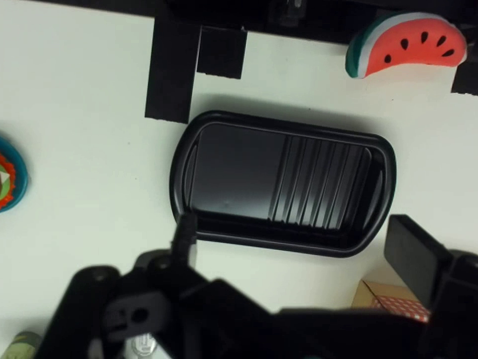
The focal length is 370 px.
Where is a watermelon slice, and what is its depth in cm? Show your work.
Pixel: (410, 38)
Opposite edges: (347, 49), (463, 35)
Apparent size = sqrt((463 - 347)^2 + (49 - 35)^2) = 117 px
True size: about 11.8 cm
Depth = focal length * true size / apparent size = 370 * 11.8 / 117 = 37.3 cm
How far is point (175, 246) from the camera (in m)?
0.127
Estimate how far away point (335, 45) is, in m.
0.398
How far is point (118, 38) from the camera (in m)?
0.392
